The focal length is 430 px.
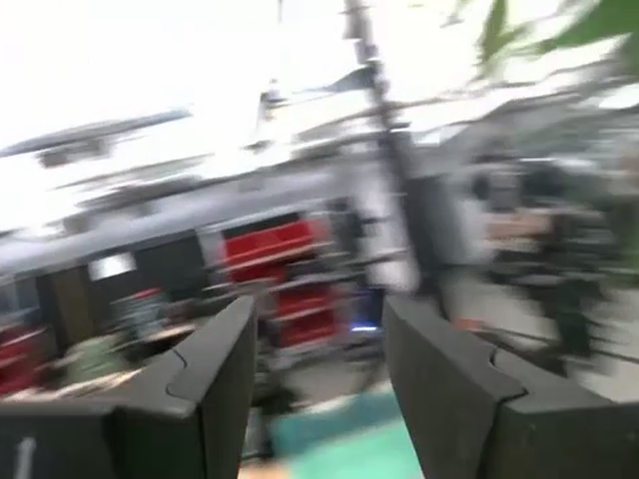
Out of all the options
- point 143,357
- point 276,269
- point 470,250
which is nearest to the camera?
point 143,357

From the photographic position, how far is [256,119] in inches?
156.94

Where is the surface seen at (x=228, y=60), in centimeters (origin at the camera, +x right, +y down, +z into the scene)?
(-80.0, -156.3, 371.1)

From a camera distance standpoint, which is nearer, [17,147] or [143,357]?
[143,357]

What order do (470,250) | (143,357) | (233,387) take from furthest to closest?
(470,250), (143,357), (233,387)

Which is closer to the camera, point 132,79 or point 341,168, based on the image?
point 132,79

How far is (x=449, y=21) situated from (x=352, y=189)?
5.238ft

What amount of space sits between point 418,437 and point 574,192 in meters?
3.60

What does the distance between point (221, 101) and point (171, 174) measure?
2.706ft

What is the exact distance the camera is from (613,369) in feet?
8.95

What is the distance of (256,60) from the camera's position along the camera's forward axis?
3.76m

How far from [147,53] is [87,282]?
204.6 centimetres

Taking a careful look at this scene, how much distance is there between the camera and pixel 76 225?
12.302 ft

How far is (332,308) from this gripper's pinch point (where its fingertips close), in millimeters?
3803

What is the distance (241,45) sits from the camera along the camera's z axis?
368.1 centimetres

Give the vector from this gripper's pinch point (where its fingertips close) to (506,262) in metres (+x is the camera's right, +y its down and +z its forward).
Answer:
(1.384, 0.154, 3.217)

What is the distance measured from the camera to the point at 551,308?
3.25 metres

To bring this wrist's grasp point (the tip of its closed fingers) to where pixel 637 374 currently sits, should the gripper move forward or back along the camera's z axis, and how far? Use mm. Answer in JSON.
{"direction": "forward", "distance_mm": 2521}

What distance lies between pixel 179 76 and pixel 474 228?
9.118ft

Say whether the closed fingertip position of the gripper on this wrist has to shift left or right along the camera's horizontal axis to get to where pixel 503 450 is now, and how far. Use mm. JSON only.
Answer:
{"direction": "right", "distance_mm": 24}

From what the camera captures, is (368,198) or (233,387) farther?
(368,198)

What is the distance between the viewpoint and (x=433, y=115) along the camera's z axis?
3526 millimetres

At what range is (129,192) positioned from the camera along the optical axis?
152.83 inches

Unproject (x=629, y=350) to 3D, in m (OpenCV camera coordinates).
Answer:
(1.909, 0.690, 2.808)

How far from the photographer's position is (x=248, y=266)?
380.9cm

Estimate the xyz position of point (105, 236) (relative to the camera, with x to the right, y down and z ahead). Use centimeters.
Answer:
(-195.6, -3.1, 378.4)

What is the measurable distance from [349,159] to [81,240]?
2.62m
